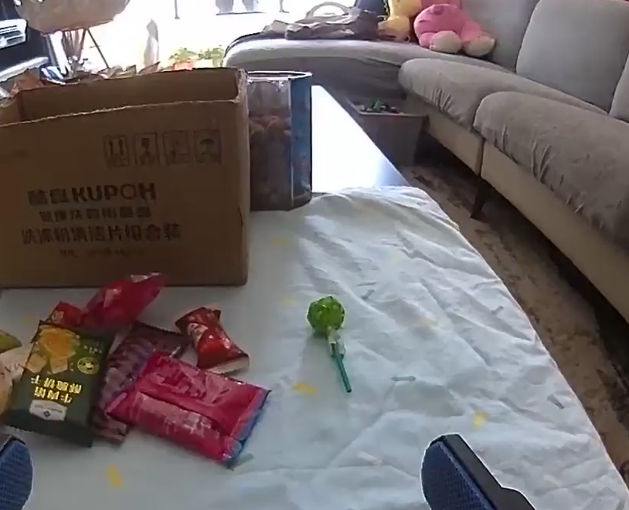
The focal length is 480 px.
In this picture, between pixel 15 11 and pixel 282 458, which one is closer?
pixel 282 458

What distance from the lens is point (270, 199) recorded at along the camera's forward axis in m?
0.494

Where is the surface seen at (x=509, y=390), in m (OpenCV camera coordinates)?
(0.131, 0.084, 0.287)

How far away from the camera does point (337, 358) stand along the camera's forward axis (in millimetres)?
301

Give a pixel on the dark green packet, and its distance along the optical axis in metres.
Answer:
[59,382], 0.237 metres

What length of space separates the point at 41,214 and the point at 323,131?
0.556 meters

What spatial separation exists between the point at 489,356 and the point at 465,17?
7.875 feet

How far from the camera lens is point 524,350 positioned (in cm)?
32.2

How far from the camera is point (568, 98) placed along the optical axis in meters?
1.487

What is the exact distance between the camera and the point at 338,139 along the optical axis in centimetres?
76.3

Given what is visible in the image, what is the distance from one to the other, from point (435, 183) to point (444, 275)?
136.9cm

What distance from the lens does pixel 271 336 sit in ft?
1.067

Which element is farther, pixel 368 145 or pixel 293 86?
pixel 368 145

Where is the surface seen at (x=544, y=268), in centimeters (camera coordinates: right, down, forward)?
(64.5, 2.6, 122.1)

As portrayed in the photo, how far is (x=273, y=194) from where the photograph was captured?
0.493m

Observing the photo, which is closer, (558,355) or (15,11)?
(558,355)

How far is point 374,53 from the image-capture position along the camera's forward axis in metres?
1.915

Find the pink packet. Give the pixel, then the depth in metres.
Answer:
(190,405), 0.245 metres

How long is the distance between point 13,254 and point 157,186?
0.478ft
